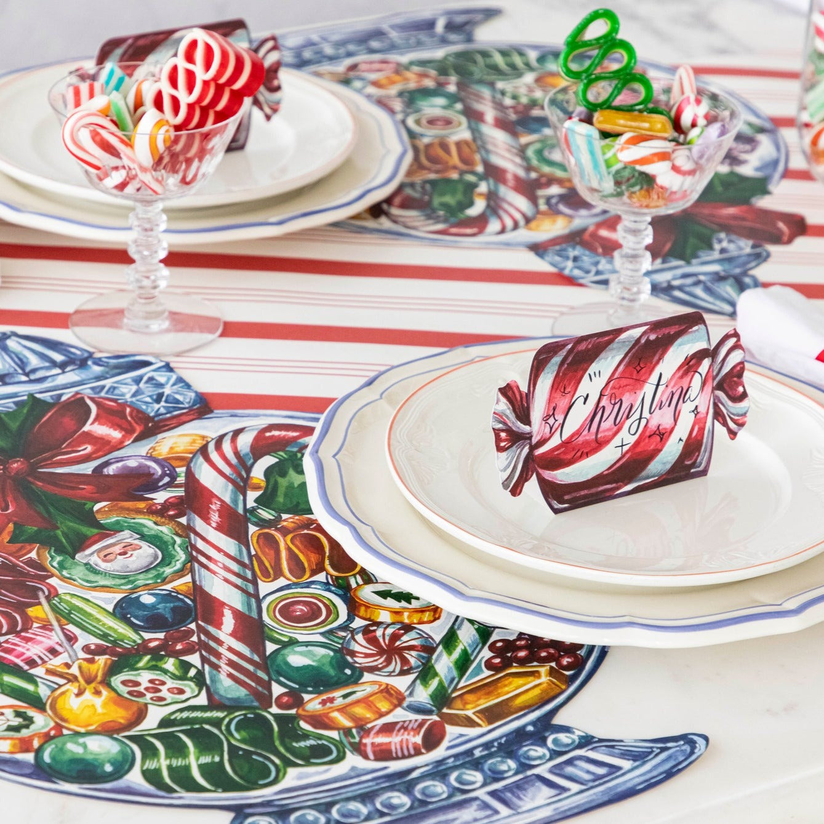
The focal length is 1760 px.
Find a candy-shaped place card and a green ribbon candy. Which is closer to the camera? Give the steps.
Candy-shaped place card: pixel (620, 411), depth ~ 80.6 cm
Green ribbon candy: pixel (598, 60), depth ~ 100.0 cm
Depths: 80.6 < 100.0
Answer: candy-shaped place card
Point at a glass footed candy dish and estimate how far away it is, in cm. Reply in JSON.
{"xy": [143, 182], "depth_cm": 95.9}
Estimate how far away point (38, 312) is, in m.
1.041
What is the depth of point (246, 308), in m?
1.059
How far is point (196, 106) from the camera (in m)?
0.966
